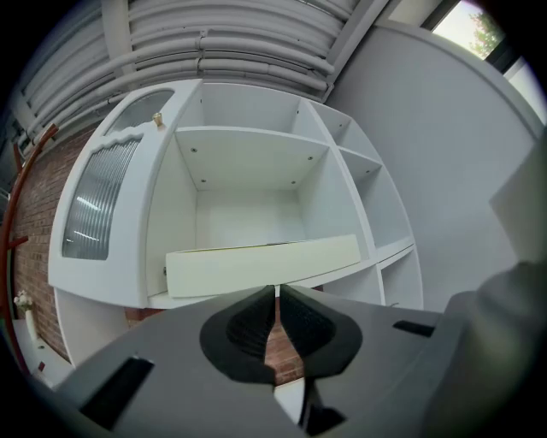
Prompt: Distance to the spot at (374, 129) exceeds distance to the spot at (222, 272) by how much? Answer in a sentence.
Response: It's 19.8 in farther away.

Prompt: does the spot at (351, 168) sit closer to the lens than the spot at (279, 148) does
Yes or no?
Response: no

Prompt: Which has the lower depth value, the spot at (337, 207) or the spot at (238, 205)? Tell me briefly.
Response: Going with the spot at (337, 207).

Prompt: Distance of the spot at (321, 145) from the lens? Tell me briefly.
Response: 12.4 in, roughly.

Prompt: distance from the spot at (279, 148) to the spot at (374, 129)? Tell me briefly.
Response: 34.6 in or so.

